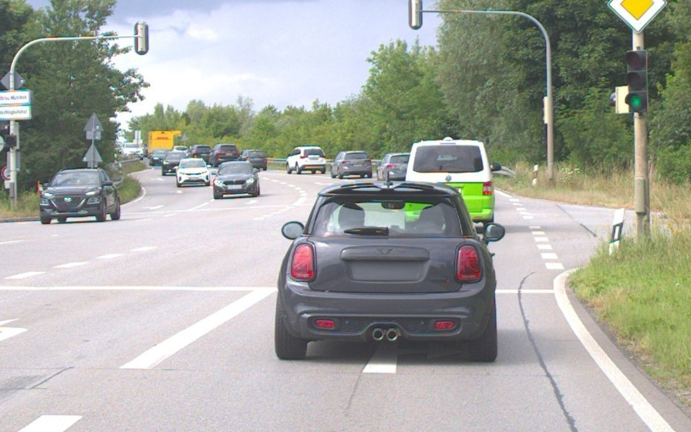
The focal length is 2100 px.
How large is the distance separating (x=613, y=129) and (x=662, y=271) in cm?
4192

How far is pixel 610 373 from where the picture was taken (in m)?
15.8

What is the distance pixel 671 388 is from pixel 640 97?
6523 cm

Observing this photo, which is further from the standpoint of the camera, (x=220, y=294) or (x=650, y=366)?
(x=220, y=294)

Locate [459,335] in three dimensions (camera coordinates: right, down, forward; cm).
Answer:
(84, 87, 1547)

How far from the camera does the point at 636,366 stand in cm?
1626

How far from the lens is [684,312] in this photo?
19853mm

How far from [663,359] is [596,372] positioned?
1.22 meters

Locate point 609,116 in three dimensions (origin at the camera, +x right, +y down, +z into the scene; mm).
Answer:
(8515, -3170, 67703)

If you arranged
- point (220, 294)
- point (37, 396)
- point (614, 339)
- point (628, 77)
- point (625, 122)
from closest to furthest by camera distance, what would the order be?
point (37, 396) < point (614, 339) < point (220, 294) < point (625, 122) < point (628, 77)

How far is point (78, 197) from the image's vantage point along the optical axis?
59.7m

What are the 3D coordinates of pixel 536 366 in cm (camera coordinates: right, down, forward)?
(149, 116, 1633)

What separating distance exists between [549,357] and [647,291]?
630 cm

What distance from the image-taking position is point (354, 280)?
15.6 m

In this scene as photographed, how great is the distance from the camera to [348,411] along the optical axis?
13.3 metres

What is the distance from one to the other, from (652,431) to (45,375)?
196 inches

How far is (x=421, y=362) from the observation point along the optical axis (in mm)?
16460

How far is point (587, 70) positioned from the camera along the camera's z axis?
78326 mm

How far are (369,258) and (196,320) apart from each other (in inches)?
216

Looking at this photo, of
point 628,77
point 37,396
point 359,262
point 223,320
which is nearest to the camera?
point 37,396

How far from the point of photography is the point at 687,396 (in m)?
14.3

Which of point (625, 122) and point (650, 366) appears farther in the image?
point (625, 122)

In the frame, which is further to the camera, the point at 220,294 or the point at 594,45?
the point at 594,45
